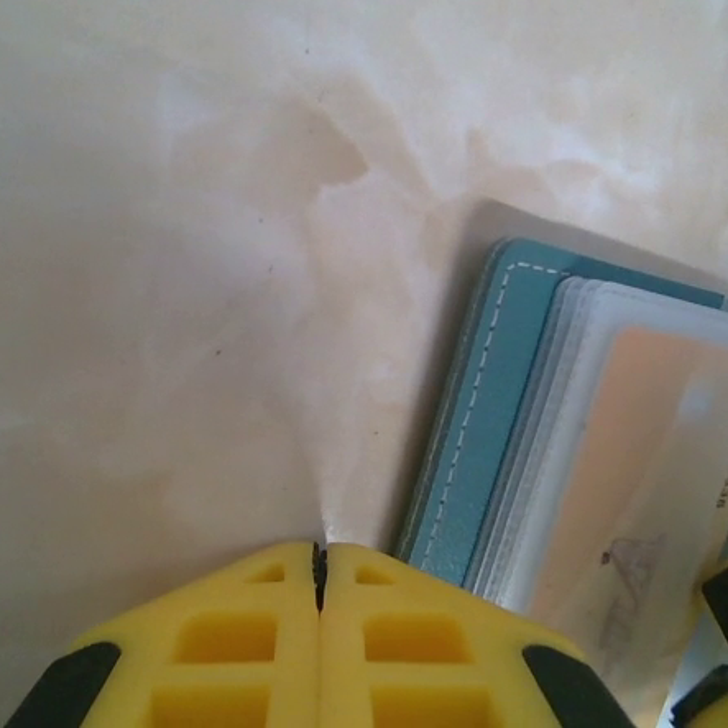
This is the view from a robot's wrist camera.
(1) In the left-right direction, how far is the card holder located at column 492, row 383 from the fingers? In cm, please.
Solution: right by 2.4cm
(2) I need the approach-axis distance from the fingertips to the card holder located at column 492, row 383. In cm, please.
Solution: 0.9cm
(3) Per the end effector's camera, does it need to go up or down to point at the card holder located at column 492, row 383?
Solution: up
